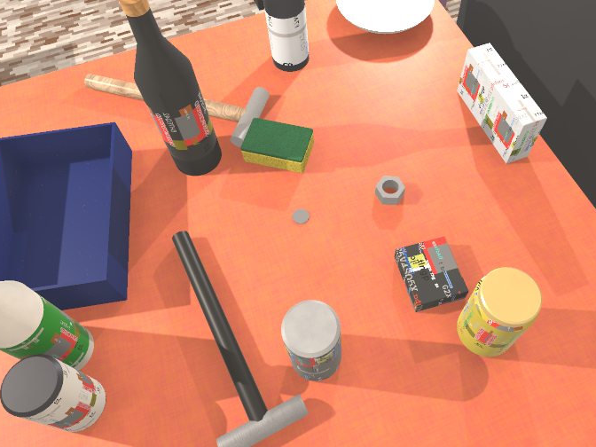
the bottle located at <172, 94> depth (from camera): 679mm
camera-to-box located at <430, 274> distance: 692mm
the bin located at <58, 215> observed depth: 815mm
